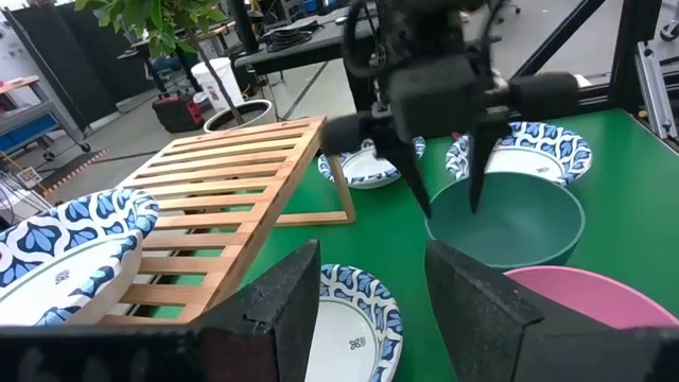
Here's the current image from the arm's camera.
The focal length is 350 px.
In 3D, how far are the fingertips from the pink bowl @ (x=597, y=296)?

approx. 25 centimetres

